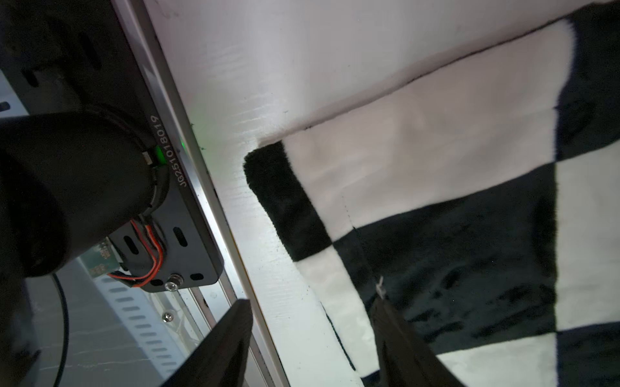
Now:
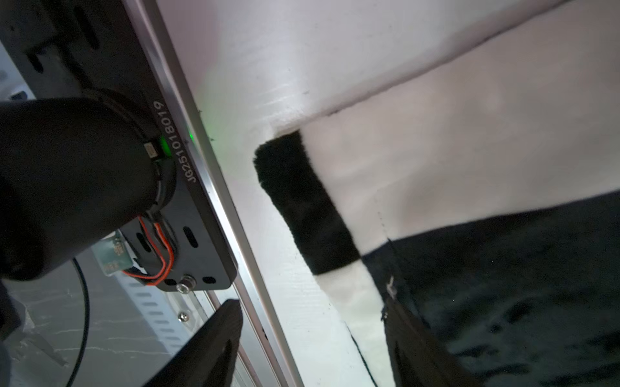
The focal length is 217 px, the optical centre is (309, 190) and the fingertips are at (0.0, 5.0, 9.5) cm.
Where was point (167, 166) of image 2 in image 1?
[162, 172]
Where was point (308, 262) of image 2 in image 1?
[289, 251]
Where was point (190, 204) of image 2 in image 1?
[181, 206]
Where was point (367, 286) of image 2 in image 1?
[338, 268]
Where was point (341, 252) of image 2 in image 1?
[317, 240]
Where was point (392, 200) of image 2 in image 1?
[355, 195]
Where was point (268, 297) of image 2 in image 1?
[251, 289]
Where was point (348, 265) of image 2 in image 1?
[322, 251]
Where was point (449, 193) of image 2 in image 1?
[396, 188]
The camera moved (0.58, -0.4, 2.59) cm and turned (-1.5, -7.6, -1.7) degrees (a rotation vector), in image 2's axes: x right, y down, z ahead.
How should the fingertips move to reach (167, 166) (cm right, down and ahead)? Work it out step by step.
Same point in image 1: (162, 172)
Lens distortion: small
With the camera's turn undone = (162, 172) rotated by (1.5, 7.6, 1.7) degrees = (201, 164)
Parallax in x = 201 − 167 = 34 px
Pixels from centre = 201 − 309 = -108 px
Depth = (focal length × move right − pixels from centre × move ahead) / parallax = (217 × 0.58 − (-108) × 2.59) / 34 = (125.86 − (-279.72)) / 34 = 405.58 / 34 = 11.9 cm
Right of the camera = (x − centre x) × depth / focal length = (167 − 309) × 11.9 / 217 = -7.8 cm
Down from the camera = (y − centre y) × depth / focal length = (166 − 190) × 11.9 / 217 = -1.3 cm
From the fingertips = (right, down, depth) − fingertips = (-7.8, -1.3, 11.9) − (0.0, 5.0, 9.5) = (-7.8, -6.3, 2.4) cm
Between the fingers? no
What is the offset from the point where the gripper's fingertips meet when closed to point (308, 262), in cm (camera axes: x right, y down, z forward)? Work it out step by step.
Same point in image 1: (289, 251)
Lens distortion: small
With the camera's turn undone = (289, 251) rotated by (1.5, 7.6, 1.7) degrees = (316, 244)
Parallax in y = 244 − 262 = -18 px
Pixels from centre = 244 − 190 = 54 px
Depth = (focal length × move down − pixels from centre × move ahead) / parallax = (217 × (-0.4) − 54 × 2.59) / (-18) = (-86.8 − 139.86) / (-18) = -226.66 / (-18) = 12.6 cm
Right of the camera ≈ -0.1 cm
Down from the camera ≈ 3.9 cm
From the fingertips = (right, down, depth) − fingertips = (-0.1, 3.9, 12.6) − (0.0, 5.0, 9.5) = (-0.1, -1.1, 3.1) cm
Between the fingers? no
